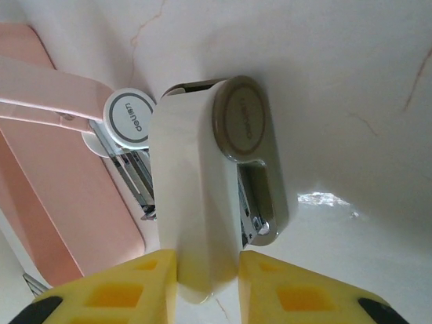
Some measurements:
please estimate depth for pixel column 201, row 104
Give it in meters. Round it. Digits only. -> 0.08
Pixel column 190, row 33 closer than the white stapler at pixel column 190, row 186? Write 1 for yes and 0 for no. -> 0
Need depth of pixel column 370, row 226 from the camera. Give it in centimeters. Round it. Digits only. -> 10
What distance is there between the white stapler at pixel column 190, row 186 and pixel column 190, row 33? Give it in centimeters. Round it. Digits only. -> 6
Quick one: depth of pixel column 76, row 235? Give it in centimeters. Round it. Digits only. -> 17
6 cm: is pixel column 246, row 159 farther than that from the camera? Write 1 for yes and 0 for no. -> 1
